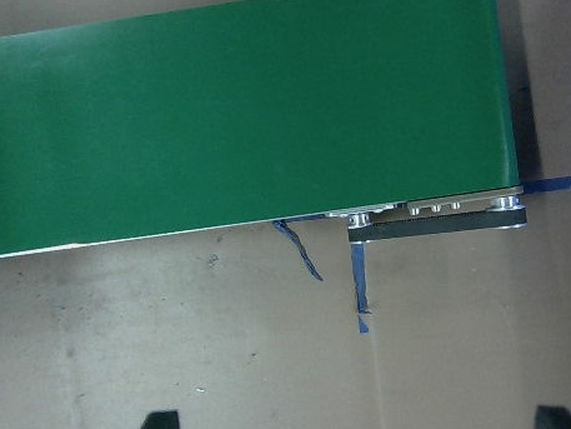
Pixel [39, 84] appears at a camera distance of 40.8 centimetres.
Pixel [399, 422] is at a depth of 47.0 centimetres.
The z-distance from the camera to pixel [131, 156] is 40.5 centimetres.
